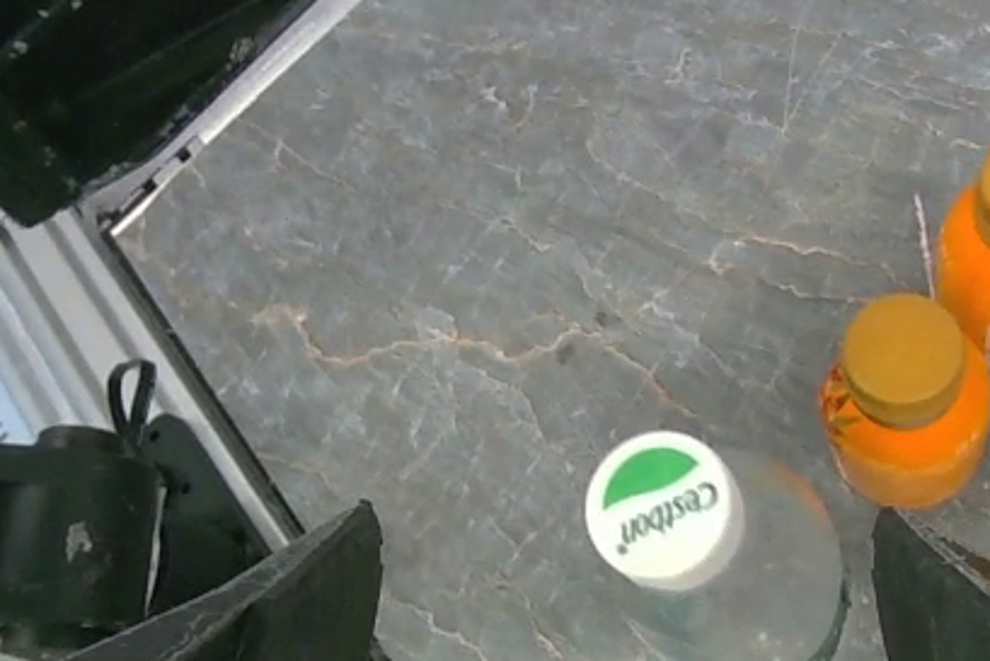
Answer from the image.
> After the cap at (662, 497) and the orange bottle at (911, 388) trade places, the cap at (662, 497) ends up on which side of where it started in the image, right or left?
right
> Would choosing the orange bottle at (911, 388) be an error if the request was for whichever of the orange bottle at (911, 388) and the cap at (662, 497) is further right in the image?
no
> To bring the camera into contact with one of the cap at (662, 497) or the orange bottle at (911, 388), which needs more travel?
the orange bottle
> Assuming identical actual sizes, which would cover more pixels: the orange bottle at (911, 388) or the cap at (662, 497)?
the cap
